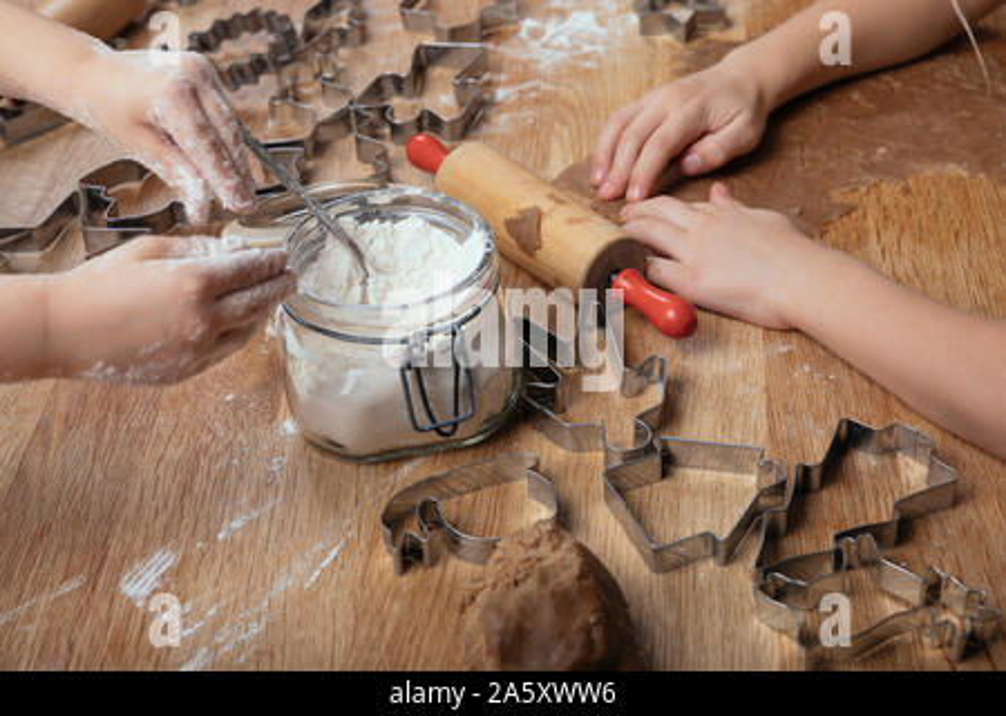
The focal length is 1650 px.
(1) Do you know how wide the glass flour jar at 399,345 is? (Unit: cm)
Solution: 10.7 cm
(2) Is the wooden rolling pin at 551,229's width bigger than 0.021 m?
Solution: Yes
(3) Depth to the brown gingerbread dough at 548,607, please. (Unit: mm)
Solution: 702 mm
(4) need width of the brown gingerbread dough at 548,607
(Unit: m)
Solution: 0.071 m
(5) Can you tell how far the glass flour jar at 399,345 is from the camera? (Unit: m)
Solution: 0.764 m
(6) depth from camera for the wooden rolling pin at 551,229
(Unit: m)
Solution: 0.896 m
